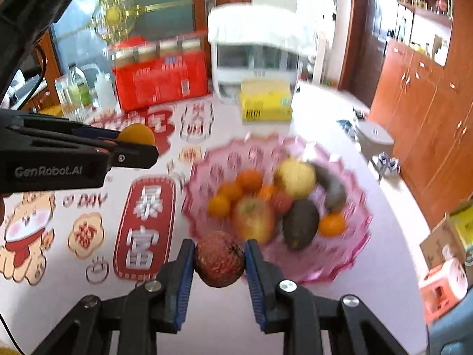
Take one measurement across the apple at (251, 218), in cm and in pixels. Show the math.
Real span ≈ 5.9 cm
Edges: (231, 214), (275, 224)
Span in pixels = sqrt((275 - 231)^2 + (224 - 214)^2) = 45 px
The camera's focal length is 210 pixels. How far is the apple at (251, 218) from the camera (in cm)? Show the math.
Distance = focal length * real span / span in pixels = 210 * 5.9 / 45 = 27.5 cm
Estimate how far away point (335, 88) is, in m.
2.615
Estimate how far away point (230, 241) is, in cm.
11.6
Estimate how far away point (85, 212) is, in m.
0.357
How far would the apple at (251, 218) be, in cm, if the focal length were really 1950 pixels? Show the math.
Distance = focal length * real span / span in pixels = 1950 * 5.9 / 45 = 255.7 cm
